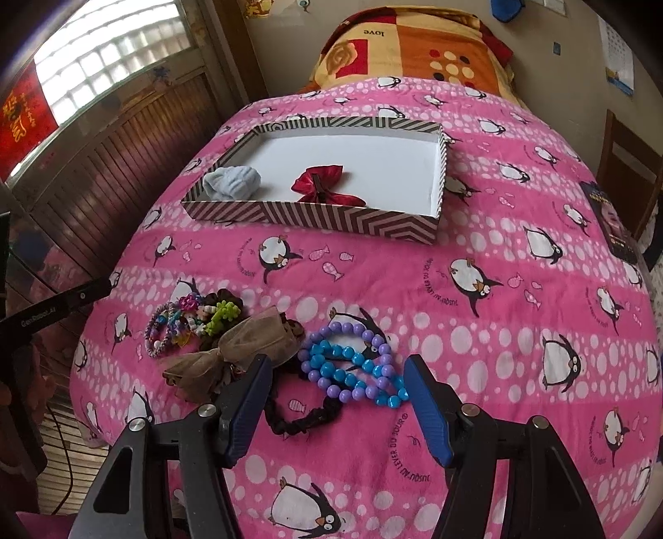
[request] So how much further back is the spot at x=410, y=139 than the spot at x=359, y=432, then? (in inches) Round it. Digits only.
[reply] 7
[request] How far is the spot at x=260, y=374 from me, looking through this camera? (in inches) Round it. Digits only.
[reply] 4
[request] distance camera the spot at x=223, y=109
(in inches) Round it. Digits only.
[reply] 24
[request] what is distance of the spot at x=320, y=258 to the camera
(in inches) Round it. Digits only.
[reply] 10
